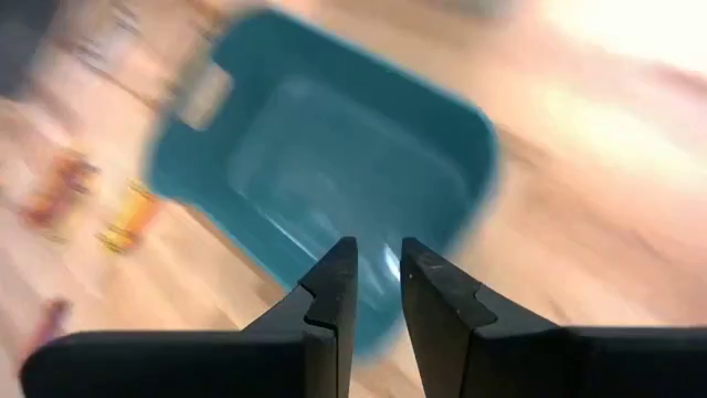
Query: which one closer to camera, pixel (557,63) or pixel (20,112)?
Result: pixel (557,63)
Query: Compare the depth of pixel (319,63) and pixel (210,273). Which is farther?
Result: pixel (210,273)
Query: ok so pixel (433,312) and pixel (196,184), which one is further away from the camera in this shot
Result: pixel (196,184)
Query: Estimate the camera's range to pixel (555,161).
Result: approx. 8.8 in
